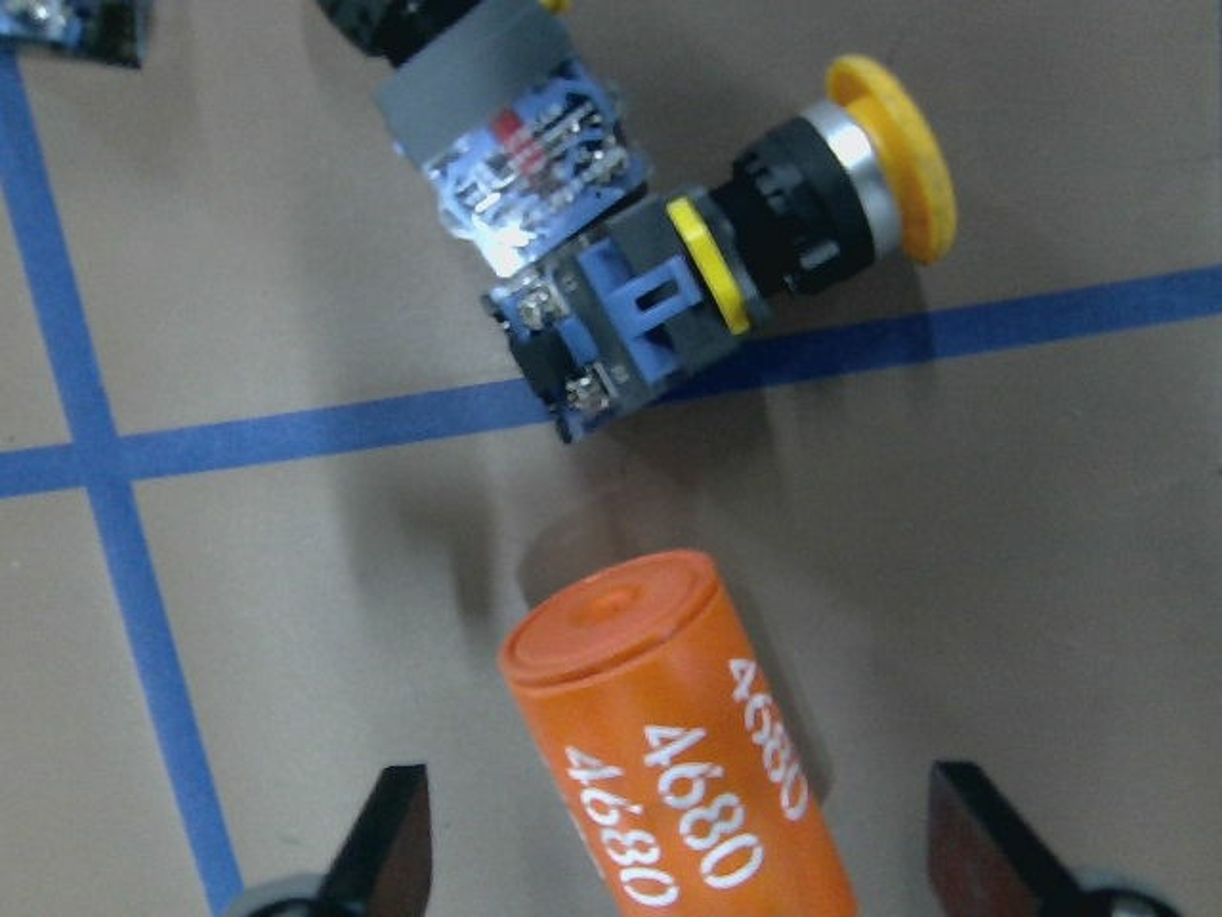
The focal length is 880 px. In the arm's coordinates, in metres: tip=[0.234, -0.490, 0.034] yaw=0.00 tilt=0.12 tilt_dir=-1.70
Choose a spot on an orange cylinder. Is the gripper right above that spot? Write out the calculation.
Orange cylinder: at (634, 677)
Spot straight below the gripper: (684, 779)
Offset right in the image ≈ -0.009 m
Offset up in the image ≈ 0.024 m
Image right, in the arm's axes = (cos(yaw), sin(yaw)) = (cos(0.00), sin(0.00)) = (1.000, 0.000)
Image up, in the arm's axes = (-sin(yaw), cos(yaw)) = (0.000, 1.000)
Move = offset right * image right + offset up * image up = -0.009 * (1.000, 0.000) + 0.024 * (0.000, 1.000) = (-0.009, 0.024) m
Target = tip + move = (0.234, -0.490) + (-0.009, 0.024) = (0.225, -0.466) m
Distance to move = sqrt((-0.009)^2 + 0.024^2) = 0.026 m
Lined up (within 0.02 m)? 0.026 >= 0.02, so no
